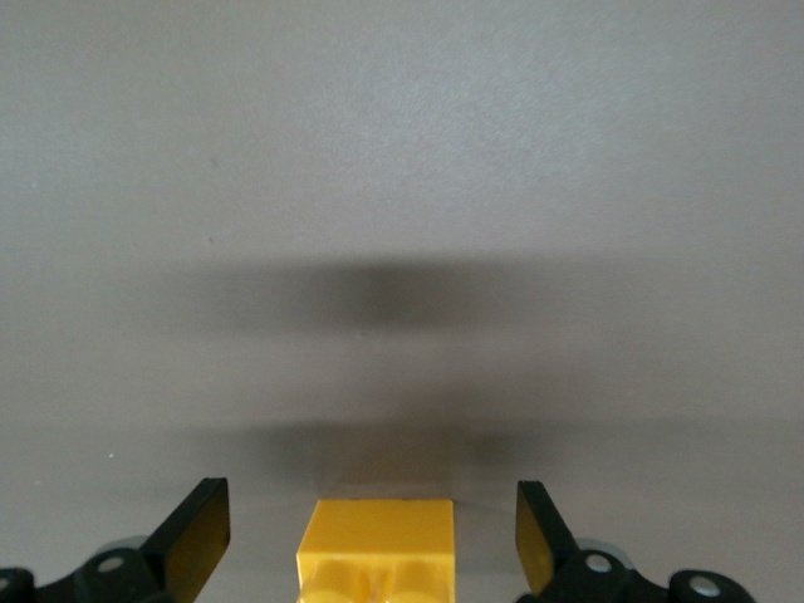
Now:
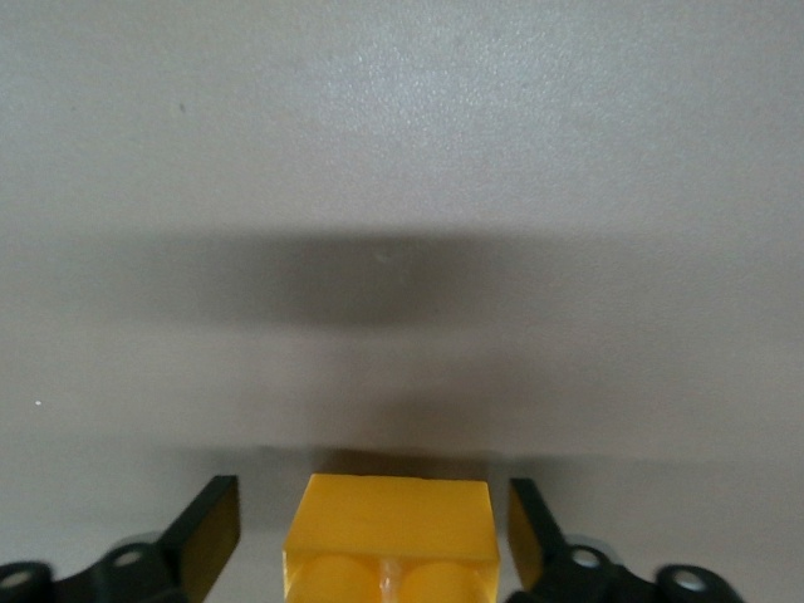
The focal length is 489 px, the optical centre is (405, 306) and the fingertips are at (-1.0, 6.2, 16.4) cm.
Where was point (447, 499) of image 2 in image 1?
[422, 517]
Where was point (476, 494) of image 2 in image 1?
[443, 511]
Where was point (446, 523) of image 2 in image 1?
[420, 535]
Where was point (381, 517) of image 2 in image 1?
[371, 533]
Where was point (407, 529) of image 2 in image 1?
[391, 541]
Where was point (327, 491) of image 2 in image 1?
[330, 512]
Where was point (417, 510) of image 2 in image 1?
[399, 527]
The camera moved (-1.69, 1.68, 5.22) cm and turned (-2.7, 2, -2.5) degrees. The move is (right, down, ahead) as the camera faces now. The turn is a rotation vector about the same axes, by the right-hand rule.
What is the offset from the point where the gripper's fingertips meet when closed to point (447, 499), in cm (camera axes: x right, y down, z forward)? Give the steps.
Same point in image 1: (422, 517)
Lens distortion: small
With the camera's turn undone = (422, 517) rotated by (2.7, -2, 2.5) degrees = (396, 490)
Disparity in x = 396 − 447 = -51 px
Pixels from centre = 396 − 405 = -9 px
Depth = (focal length × move right − pixels from centre × move ahead) / disparity = (489 × (-1.69) − (-9) × 5.22) / (-51) = (-826.41 − (-46.98)) / (-51) = -779.43 / (-51) = 15.3 cm
Right of the camera = (x − centre x) × depth / focal length = (447 − 405) × 15.3 / 489 = 1.3 cm
Down from the camera = (y − centre y) × depth / focal length = (499 − 306) × 15.3 / 489 = 6.0 cm
Offset = (right, down, depth) − fingertips = (1.3, 6.0, 15.3) − (-1.0, 6.2, 16.4) = (2.3, -0.2, -1.1) cm
Would closing now pinch that exact spot? maybe
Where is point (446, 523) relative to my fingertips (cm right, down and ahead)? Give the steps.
Same point in image 1: (420, 535)
Lens distortion: small
With the camera's turn undone = (420, 535) rotated by (2.7, -2, 2.5) degrees = (393, 508)
Disparity in x = 393 − 446 = -53 px
Pixels from centre = 393 − 405 = -12 px
Depth = (focal length × move right − pixels from centre × move ahead) / disparity = (489 × (-1.69) − (-12) × 5.22) / (-53) = (-826.41 − (-62.64)) / (-53) = -763.77 / (-53) = 14.4 cm
Right of the camera = (x − centre x) × depth / focal length = (446 − 405) × 14.4 / 489 = 1.2 cm
Down from the camera = (y − centre y) × depth / focal length = (523 − 306) × 14.4 / 489 = 6.4 cm
Offset = (right, down, depth) − fingertips = (1.2, 6.4, 14.4) − (-1.0, 6.2, 16.4) = (2.2, 0.2, -2.0) cm
Would closing now pinch that exact spot? maybe
